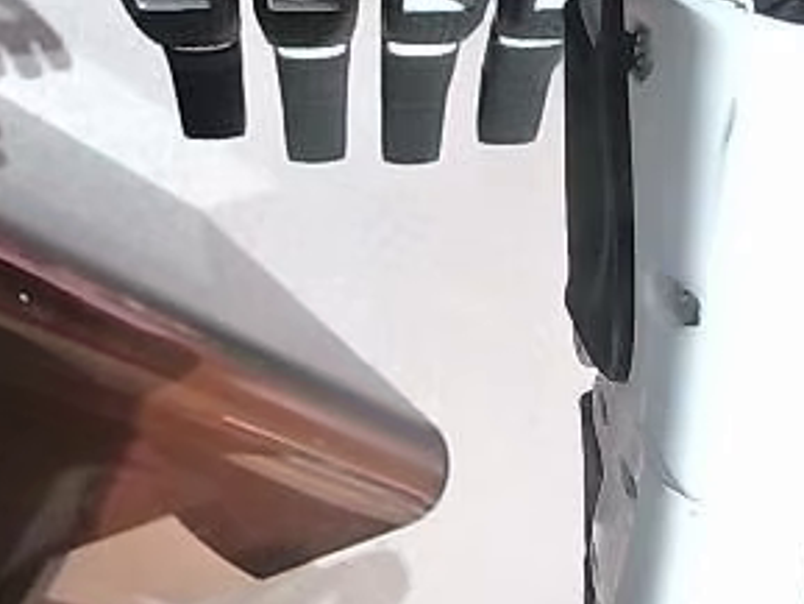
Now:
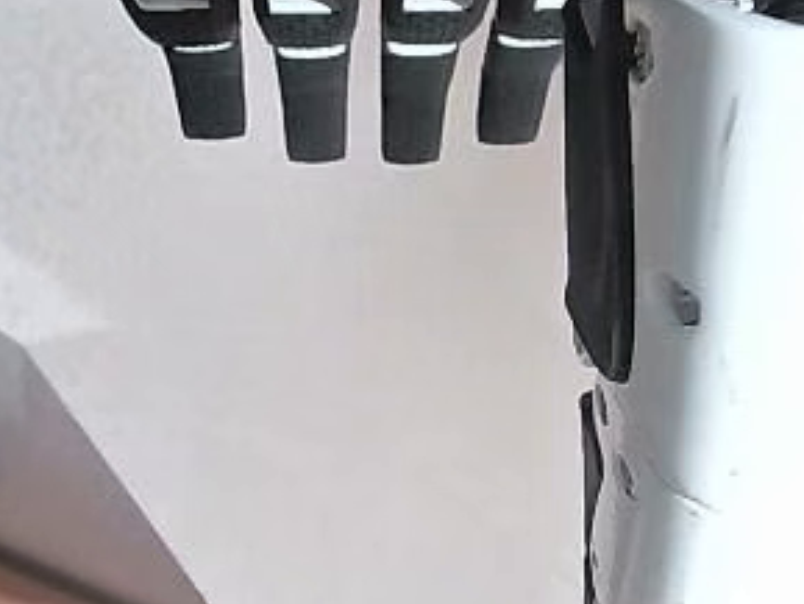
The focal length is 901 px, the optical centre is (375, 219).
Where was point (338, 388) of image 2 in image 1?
[502, 235]
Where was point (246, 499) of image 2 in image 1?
[429, 349]
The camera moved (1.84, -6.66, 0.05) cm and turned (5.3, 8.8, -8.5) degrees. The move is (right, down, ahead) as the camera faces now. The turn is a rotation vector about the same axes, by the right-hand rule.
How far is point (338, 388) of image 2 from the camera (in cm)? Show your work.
Same point in image 1: (502, 235)
Lens distortion: small
With the camera's turn undone = (502, 235) rotated by (-5.3, -8.8, 8.5) degrees = (354, 326)
Disparity in y = 326 − 388 = -62 px
Pixels from centre = 326 − 219 = 107 px
Depth = (focal length × move down − pixels from centre × move ahead) ÷ disparity = (901 × (-6.66) − 107 × 0.05) ÷ (-62) = (-6000.66 − 5.35) ÷ (-62) = -6006.01 ÷ (-62) = 96.9 cm
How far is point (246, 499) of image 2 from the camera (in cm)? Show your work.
Same point in image 1: (429, 349)
Lens distortion: small
With the camera's turn undone = (429, 349) rotated by (-5.3, -8.8, 8.5) degrees = (264, 432)
Disparity in y = 432 − 499 = -67 px
Pixels from centre = 432 − 219 = 213 px
Depth = (focal length × move down − pixels from centre × move ahead) ÷ disparity = (901 × (-6.66) − 213 × 0.05) ÷ (-67) = (-6000.66 − 10.65) ÷ (-67) = -6011.31 ÷ (-67) = 89.7 cm
